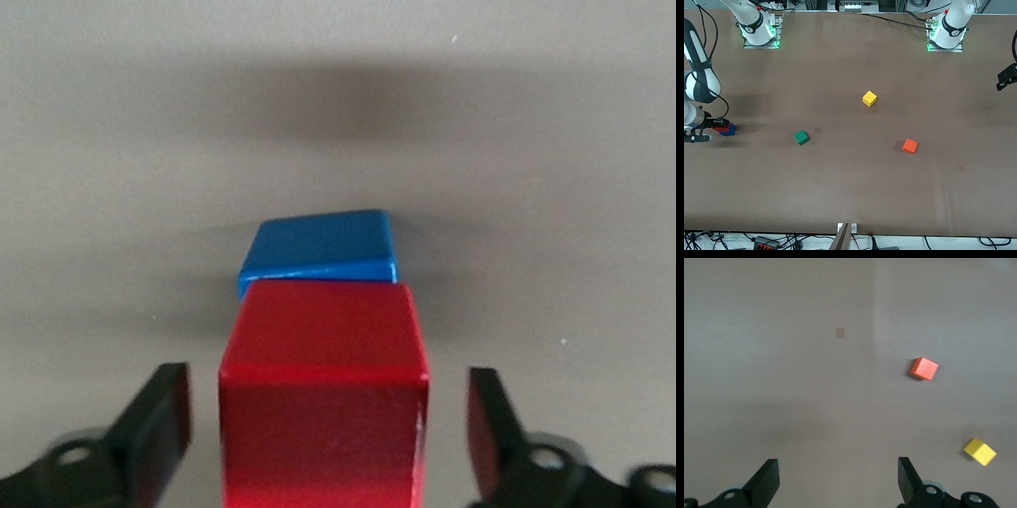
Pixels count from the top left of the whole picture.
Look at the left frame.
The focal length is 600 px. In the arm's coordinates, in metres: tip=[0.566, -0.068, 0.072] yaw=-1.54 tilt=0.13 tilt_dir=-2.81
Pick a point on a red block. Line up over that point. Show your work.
Red block: pixel (324, 428)
Going straight down, the gripper lands at: (332, 390)
Offset right in the image ≈ -0.002 m
Offset up in the image ≈ 0.006 m, after correcting for the viewing angle (in raw pixels, the point is below the landing spot)
Image right, in the arm's axes = (cos(yaw), sin(yaw)) = (cos(-1.54), sin(-1.54)) = (0.031, -1.000)
Image up, in the arm's axes = (-sin(yaw), cos(yaw)) = (1.000, 0.031)
Move = offset right × image right + offset up × image up = -0.002 × (0.031, -1.000) + 0.006 × (1.000, 0.031) = (0.006, 0.002) m
Target = tip + move = (0.566, -0.068) + (0.006, 0.002) = (0.572, -0.066) m
Distance to move = √(0.006² + 0.002²) = 0.006 m
Lined up already (within 0.02 m)? 0.006 < 0.02, so yes
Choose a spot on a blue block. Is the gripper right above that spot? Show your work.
Blue block: pixel (321, 250)
Going straight down, the gripper lands at: (332, 390)
Offset right in the image ≈ -0.004 m
Offset up in the image ≈ 0.026 m
Image right, in the arm's axes = (cos(yaw), sin(yaw)) = (cos(-1.54), sin(-1.54)) = (0.031, -1.000)
Image up, in the arm's axes = (-sin(yaw), cos(yaw)) = (1.000, 0.031)
Move = offset right × image right + offset up × image up = -0.004 × (0.031, -1.000) + 0.026 × (1.000, 0.031) = (0.026, 0.005) m
Target = tip + move = (0.566, -0.068) + (0.026, 0.005) = (0.592, -0.063) m
Distance to move = √(0.026² + 0.005²) = 0.026 m
Lined up (within 0.02 m)? 0.026 ≥ 0.02, so no
